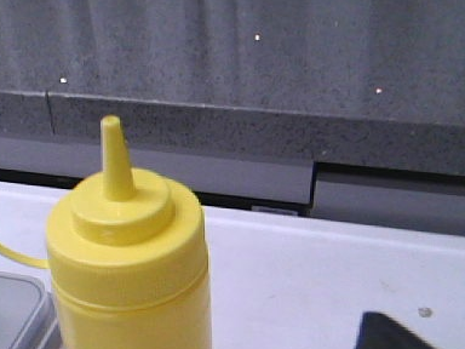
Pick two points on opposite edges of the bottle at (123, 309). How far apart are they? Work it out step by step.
Physical size ≈ 5.8 cm
Edge pixels: (59, 312), (209, 306)
Apparent size = sqrt((209 - 59)^2 + (312 - 306)^2) = 150 px
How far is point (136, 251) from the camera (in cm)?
20.6
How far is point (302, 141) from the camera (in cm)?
45.0
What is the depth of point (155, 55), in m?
0.561
